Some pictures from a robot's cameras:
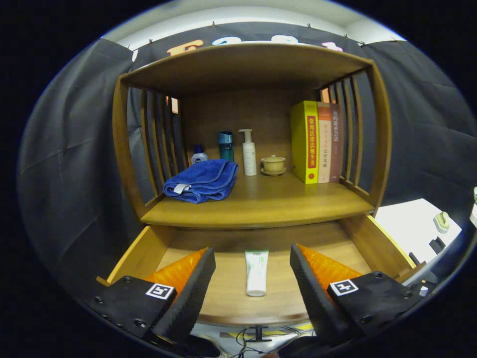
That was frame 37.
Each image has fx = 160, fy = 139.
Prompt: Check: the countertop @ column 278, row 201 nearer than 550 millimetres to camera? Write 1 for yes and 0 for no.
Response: 1

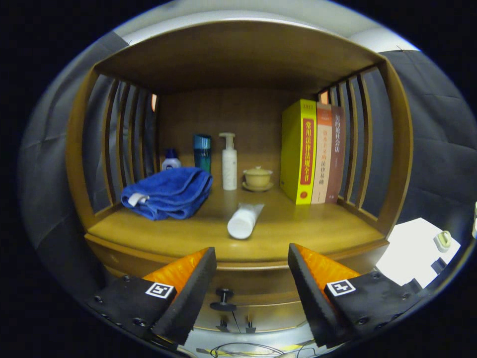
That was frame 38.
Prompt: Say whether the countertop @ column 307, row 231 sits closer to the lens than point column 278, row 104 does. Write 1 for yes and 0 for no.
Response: 1

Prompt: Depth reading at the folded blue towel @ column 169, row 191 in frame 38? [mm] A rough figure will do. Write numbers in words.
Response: Two hundred eighty-nine millimetres

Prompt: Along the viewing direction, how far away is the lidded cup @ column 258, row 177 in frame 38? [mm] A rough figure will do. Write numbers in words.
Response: Four hundred thirty-three millimetres

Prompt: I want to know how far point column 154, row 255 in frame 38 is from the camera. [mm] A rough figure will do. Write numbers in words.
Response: One hundred seventy-three millimetres

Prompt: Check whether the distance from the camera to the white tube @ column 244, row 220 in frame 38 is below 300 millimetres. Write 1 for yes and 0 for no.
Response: 1

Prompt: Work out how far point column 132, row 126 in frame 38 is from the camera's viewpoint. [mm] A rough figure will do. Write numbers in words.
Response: Three hundred twenty-nine millimetres

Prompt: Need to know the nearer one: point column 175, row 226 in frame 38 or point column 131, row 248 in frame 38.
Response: Point column 131, row 248 in frame 38

